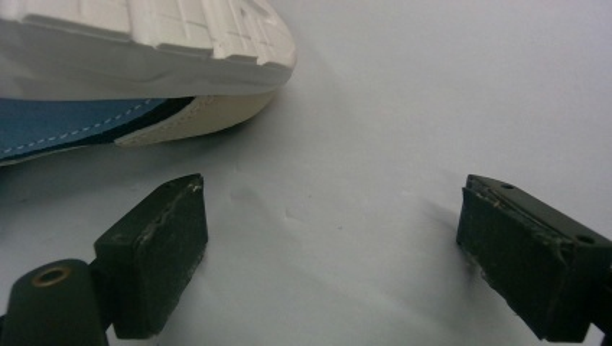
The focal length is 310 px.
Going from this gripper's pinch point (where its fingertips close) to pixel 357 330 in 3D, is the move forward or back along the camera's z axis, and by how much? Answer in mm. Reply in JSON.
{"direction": "back", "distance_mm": 21}

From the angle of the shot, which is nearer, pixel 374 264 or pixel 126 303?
pixel 126 303

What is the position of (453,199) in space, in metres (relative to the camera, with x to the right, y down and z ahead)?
(0.052, 0.010, 0.111)

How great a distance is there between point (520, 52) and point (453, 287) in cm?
11.4

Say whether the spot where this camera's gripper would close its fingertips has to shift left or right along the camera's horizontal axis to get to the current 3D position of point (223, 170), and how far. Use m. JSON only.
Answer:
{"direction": "left", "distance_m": 0.039}

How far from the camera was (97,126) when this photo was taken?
0.082m

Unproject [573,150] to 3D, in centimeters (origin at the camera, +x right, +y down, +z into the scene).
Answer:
(10.2, -0.8, 11.9)

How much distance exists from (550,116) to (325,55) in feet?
0.316

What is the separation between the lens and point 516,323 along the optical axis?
0.263 ft

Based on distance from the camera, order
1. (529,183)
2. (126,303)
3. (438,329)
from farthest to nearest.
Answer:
(529,183) → (438,329) → (126,303)

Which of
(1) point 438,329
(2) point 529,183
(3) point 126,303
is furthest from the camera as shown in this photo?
(2) point 529,183

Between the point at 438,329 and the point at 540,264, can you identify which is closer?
the point at 540,264

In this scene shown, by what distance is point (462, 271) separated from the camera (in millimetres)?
99

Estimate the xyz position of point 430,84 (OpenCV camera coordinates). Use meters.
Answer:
(0.054, -0.038, 0.134)

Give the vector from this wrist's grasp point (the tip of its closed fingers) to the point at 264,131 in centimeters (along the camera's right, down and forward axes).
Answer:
(-2.5, -2.2, 1.0)

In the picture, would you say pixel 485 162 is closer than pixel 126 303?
No

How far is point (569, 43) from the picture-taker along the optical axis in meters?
0.145

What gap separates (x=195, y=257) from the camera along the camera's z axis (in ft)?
0.276

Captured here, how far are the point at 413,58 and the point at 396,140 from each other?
46 mm

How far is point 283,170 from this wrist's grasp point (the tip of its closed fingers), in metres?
0.018

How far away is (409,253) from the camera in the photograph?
10.2 centimetres

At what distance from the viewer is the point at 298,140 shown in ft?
0.396

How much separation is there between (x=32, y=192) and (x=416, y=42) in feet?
0.553

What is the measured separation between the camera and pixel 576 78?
0.135 meters

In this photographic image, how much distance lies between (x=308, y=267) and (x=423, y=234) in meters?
0.040

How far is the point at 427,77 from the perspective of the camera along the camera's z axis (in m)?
0.136

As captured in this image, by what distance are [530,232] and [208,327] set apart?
0.086 meters
